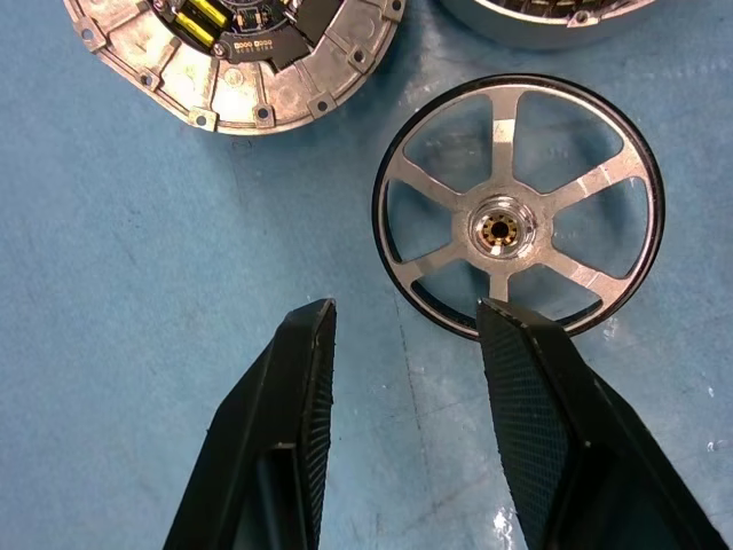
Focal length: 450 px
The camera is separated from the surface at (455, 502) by 18.6 cm.
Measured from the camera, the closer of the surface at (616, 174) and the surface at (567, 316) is the surface at (616, 174).
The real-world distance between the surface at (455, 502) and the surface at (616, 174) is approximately 14.1 cm.
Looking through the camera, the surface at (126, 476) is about 21.6 cm away.
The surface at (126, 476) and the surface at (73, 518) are 4.5 cm apart.
